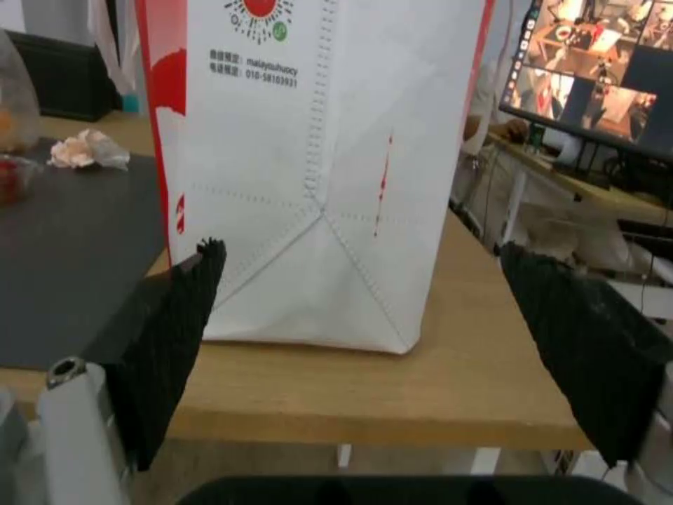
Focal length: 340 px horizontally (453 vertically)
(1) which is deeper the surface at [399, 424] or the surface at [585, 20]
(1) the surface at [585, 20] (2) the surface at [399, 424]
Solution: 1
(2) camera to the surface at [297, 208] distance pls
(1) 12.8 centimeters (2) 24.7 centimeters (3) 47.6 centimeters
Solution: 2
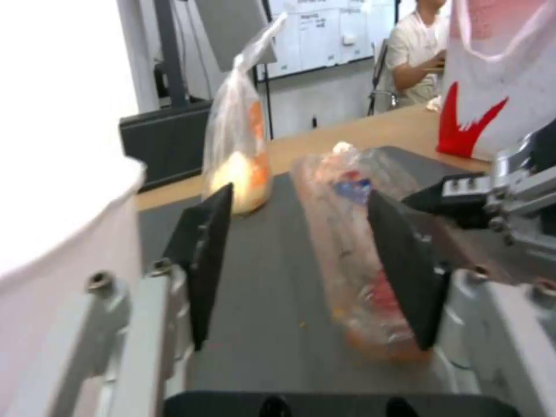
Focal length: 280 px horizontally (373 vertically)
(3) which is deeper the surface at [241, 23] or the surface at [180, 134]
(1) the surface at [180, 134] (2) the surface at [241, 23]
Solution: 2
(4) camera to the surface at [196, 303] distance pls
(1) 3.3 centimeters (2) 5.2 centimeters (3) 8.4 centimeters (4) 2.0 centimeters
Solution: 3
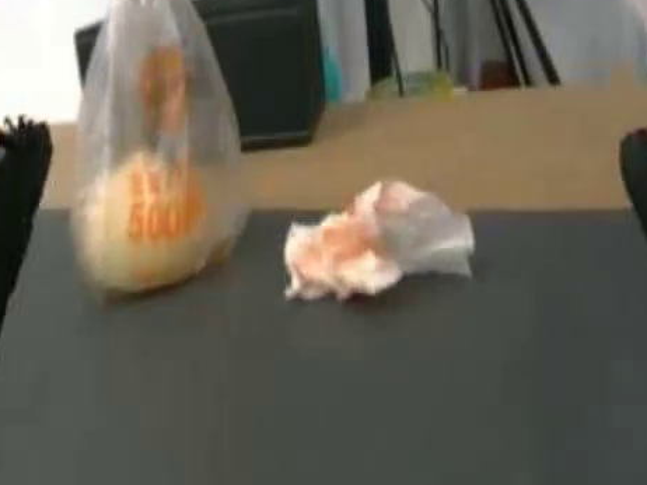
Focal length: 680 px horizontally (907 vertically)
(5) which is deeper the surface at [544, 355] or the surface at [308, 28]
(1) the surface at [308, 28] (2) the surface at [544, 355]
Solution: 1
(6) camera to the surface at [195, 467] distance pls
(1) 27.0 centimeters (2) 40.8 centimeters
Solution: 1
